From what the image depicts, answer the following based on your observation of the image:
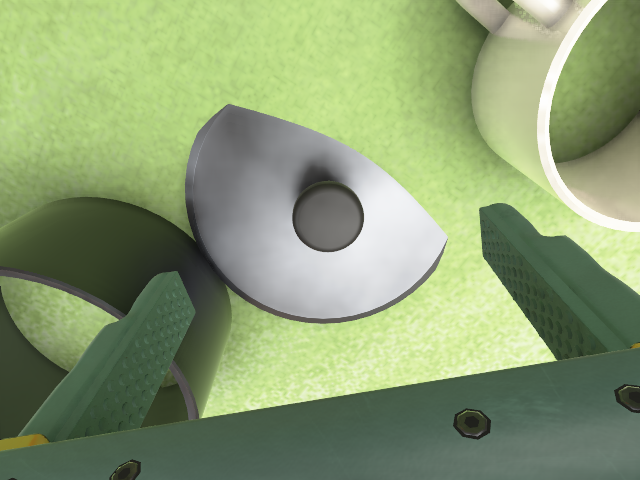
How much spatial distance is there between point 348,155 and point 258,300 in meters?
0.107

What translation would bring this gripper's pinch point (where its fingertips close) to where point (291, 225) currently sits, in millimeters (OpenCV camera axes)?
(-20, -17, 90)

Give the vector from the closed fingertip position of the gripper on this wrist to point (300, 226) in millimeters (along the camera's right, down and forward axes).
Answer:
(-13, -16, 61)

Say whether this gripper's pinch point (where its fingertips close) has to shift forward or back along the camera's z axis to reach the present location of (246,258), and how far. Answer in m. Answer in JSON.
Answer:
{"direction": "forward", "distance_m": 0.098}

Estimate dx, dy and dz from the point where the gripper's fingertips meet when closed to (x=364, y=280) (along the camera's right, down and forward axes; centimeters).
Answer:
(2.5, 1.7, 10.5)

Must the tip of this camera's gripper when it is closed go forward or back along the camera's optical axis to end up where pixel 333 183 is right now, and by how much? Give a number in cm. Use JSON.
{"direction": "forward", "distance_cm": 5.8}

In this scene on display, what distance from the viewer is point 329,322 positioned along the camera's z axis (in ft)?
0.889

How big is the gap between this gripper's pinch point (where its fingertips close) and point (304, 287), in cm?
10.9

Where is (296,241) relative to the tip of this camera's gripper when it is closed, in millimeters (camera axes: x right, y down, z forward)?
(-17, -8, 94)

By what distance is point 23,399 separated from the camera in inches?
10.56

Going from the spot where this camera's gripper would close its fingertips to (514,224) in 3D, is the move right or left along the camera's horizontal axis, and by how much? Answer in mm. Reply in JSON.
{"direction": "right", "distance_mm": 56}

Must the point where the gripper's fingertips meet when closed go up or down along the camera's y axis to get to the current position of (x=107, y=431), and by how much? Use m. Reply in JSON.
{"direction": "down", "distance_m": 0.039}

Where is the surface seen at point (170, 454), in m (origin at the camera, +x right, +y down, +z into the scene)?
(-0.023, 0.032, 0.062)

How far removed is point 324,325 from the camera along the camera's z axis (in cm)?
28.0

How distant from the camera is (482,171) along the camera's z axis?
0.760ft

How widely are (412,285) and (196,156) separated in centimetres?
15.1

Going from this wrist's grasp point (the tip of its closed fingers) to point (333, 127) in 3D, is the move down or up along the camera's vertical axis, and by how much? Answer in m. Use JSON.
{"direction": "up", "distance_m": 0.070}

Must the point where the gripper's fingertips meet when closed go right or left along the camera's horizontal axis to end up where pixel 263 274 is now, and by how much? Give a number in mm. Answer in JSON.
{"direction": "left", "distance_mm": 38}

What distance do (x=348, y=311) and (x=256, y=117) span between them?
0.132 meters

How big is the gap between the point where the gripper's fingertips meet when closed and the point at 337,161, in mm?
93
